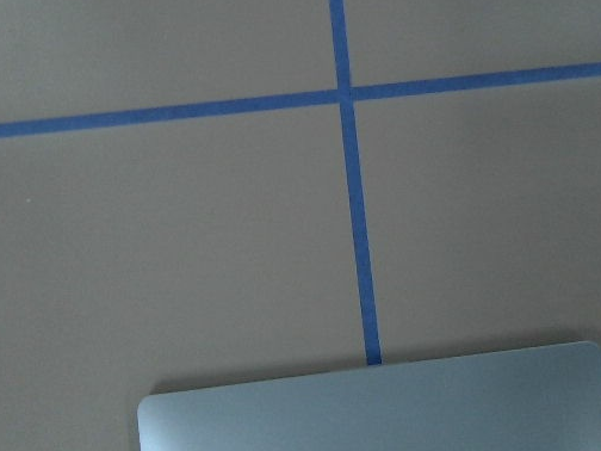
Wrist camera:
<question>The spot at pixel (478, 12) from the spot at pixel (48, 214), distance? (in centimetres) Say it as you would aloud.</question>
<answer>thirty-three centimetres</answer>
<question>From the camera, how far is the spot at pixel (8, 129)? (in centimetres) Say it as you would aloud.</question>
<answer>thirty-eight centimetres</answer>
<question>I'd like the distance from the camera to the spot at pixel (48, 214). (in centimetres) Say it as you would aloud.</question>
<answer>thirty-eight centimetres</answer>
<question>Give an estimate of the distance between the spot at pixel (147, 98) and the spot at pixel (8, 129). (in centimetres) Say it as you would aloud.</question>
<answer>ten centimetres</answer>
